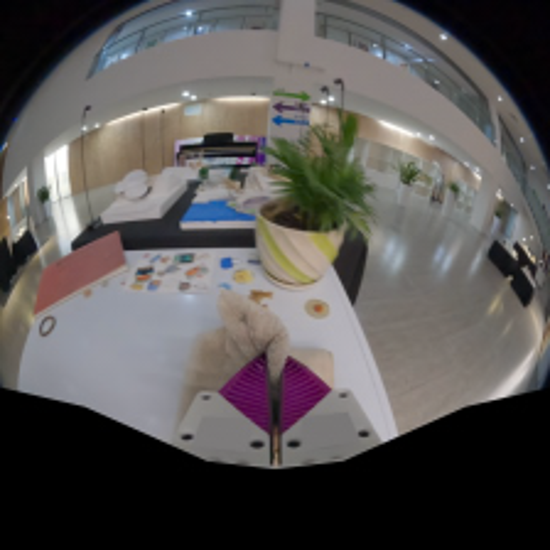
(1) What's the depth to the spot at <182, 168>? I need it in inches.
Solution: 48 inches
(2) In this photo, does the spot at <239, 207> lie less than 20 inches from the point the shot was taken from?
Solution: no
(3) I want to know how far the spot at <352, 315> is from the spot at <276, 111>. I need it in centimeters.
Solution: 335 centimeters
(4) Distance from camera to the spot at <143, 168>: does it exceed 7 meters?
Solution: no
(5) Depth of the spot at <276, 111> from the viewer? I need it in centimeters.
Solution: 257 centimeters
